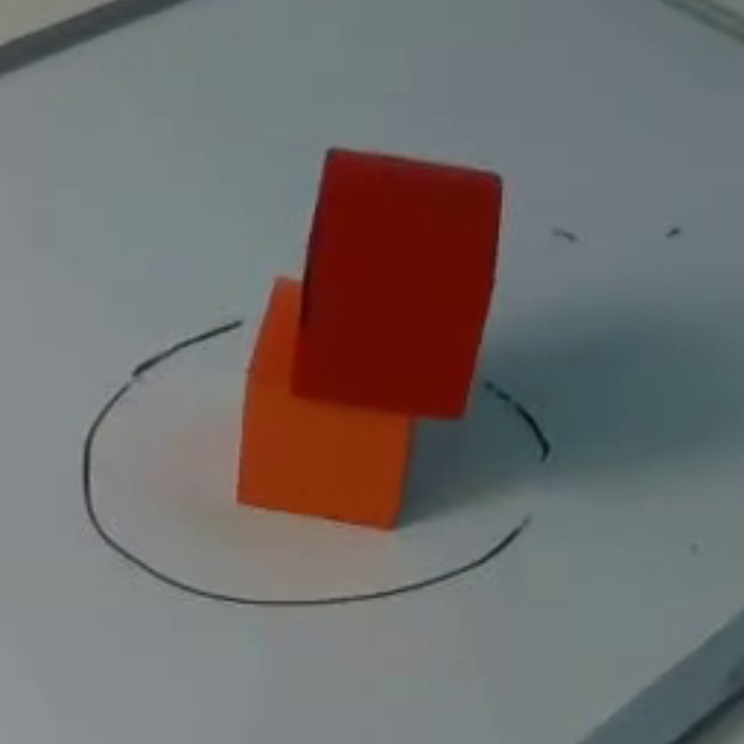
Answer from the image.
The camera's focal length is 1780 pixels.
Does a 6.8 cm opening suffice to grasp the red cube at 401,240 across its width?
yes
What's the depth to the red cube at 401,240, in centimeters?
47.5 cm
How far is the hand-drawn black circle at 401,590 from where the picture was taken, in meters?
0.525 m
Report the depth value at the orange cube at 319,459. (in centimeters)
52.5 cm
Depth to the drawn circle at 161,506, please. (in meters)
0.540 m
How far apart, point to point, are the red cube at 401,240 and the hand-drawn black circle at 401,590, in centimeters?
10.4 cm
